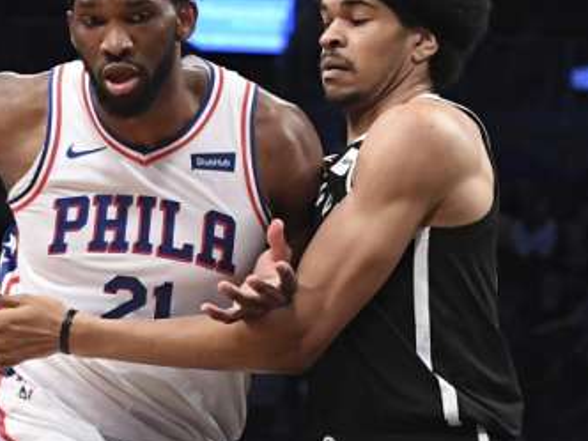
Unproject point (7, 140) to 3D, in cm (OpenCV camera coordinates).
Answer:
(-70, -20, 498)

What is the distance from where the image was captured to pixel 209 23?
68.8ft

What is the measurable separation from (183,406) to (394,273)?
32.7 inches

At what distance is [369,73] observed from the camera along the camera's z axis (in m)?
4.47

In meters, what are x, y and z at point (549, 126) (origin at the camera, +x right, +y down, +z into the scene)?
(2.31, -0.85, 18.67)

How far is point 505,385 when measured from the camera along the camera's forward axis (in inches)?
174

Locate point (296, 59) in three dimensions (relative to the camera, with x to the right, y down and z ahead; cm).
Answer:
(2, -147, 1862)

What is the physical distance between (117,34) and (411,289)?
983mm

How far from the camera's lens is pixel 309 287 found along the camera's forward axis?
14.0 ft

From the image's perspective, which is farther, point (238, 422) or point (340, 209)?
point (238, 422)

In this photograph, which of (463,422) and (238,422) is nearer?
(463,422)

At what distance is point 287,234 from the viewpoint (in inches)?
195

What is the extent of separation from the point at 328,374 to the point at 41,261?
0.86 m

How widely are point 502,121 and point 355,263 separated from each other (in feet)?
47.7

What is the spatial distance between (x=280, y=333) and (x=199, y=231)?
2.24ft

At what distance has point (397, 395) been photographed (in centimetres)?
433

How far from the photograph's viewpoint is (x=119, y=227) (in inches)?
191

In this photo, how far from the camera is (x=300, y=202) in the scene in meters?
4.97

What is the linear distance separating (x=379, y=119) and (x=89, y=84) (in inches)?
35.6

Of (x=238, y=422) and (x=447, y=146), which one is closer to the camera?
(x=447, y=146)

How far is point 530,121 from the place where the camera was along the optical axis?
18657 mm
